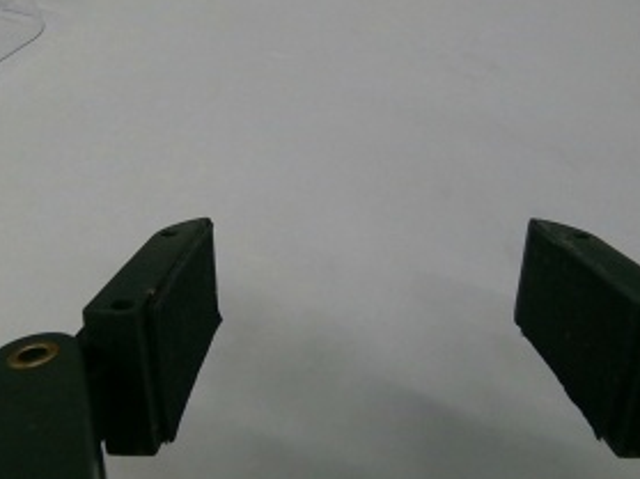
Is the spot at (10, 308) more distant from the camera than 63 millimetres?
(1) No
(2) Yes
(2) Yes
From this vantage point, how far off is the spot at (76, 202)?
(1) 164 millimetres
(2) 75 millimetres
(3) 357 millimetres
(1) 164 millimetres
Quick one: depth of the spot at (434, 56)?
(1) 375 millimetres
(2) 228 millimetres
(2) 228 millimetres
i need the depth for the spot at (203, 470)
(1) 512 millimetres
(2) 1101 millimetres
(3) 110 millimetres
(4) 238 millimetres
(3) 110 millimetres
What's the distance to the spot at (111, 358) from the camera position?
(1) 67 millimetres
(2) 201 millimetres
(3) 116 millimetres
(1) 67 millimetres
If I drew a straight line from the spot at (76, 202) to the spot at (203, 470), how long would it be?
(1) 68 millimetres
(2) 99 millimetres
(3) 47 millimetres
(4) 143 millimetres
(2) 99 millimetres
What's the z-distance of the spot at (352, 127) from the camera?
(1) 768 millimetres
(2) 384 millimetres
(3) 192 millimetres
(3) 192 millimetres
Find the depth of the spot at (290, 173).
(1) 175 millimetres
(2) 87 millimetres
(1) 175 millimetres
